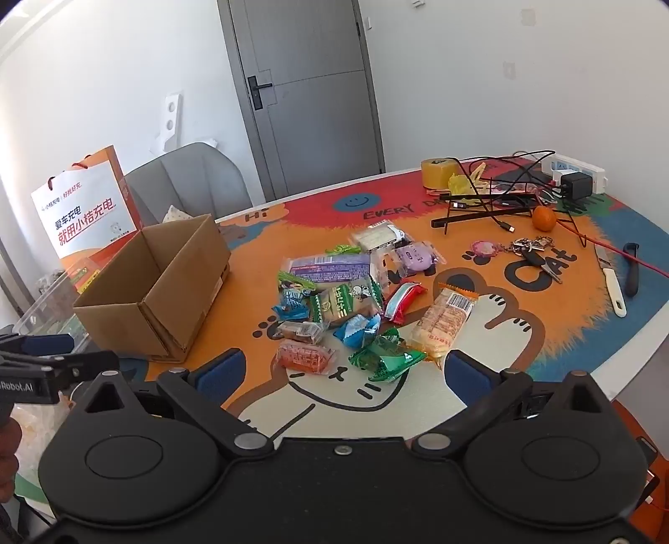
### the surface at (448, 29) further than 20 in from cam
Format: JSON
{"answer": true}

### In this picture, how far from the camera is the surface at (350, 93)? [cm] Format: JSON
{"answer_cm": 180.9}

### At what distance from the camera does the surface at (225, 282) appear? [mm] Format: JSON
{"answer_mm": 456}

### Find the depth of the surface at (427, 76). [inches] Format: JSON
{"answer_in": 45.3}

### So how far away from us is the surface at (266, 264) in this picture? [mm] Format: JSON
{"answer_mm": 477}

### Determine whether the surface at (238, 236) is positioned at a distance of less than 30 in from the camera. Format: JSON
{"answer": true}

